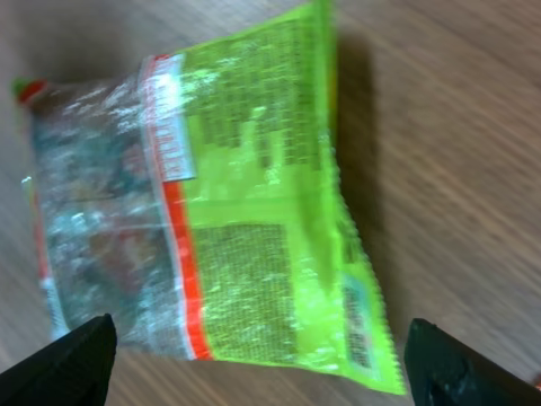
distance from fingertips to the green packet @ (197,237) (cm):
5.6
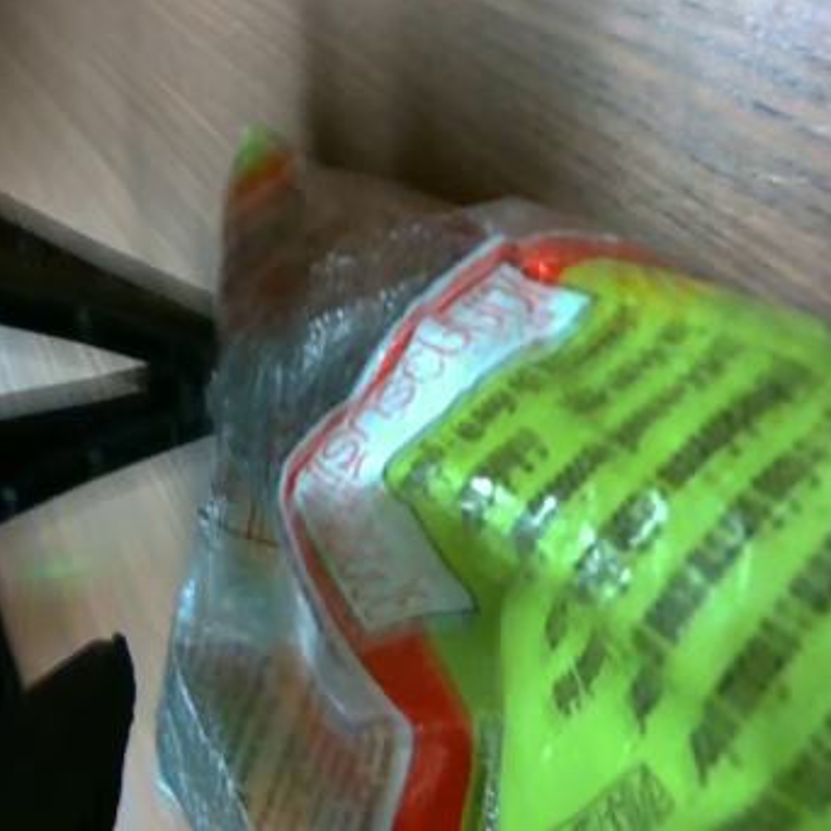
distance from fingertips to the green packet (cm):
4.7
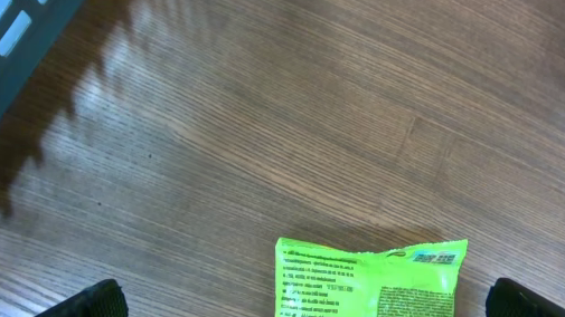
distance from fingertips to the green packet (cm):
15.8
